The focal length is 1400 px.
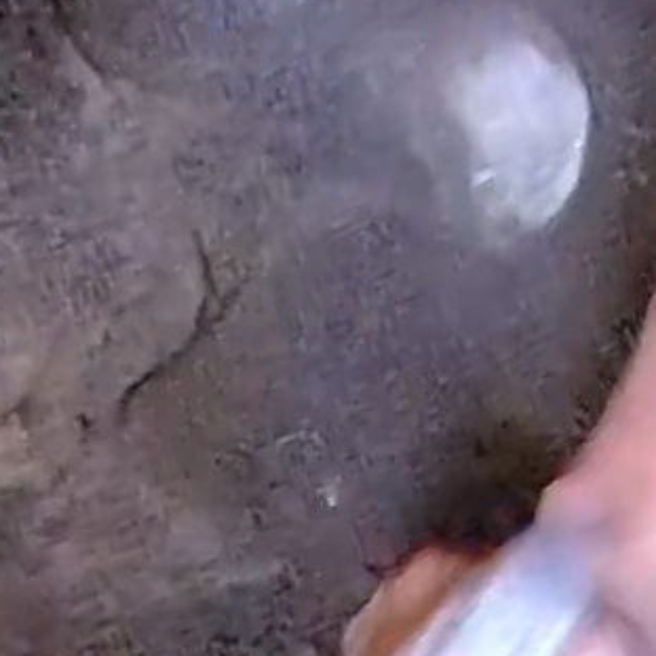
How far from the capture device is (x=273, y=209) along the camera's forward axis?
1.787ft

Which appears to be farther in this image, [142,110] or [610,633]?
[142,110]

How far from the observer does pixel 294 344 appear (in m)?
0.555

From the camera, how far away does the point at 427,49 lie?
0.563m

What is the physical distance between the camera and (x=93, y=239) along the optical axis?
1.615 ft

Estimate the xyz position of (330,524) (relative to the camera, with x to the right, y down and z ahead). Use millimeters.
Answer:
(1, 79, 563)

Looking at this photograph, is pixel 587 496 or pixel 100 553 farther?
pixel 100 553

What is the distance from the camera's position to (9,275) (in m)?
0.468

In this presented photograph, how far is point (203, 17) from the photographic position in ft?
1.858

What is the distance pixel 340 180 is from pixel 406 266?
0.142ft

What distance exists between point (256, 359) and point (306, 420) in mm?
33

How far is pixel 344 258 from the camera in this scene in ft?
1.821

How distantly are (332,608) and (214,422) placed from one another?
0.087m

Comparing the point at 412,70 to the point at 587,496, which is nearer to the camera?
the point at 587,496

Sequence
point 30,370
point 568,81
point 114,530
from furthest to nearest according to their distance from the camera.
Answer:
1. point 568,81
2. point 114,530
3. point 30,370

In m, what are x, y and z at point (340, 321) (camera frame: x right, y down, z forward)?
(0.005, -0.002, 0.560)

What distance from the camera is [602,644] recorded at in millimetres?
373

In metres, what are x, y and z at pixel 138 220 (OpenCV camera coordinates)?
(-0.067, -0.038, 0.507)

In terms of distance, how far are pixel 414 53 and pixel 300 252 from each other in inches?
3.57

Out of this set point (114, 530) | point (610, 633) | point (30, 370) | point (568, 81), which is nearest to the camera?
point (610, 633)

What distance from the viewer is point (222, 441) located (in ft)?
1.800

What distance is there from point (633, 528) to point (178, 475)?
0.203 m

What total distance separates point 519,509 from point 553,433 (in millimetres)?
36
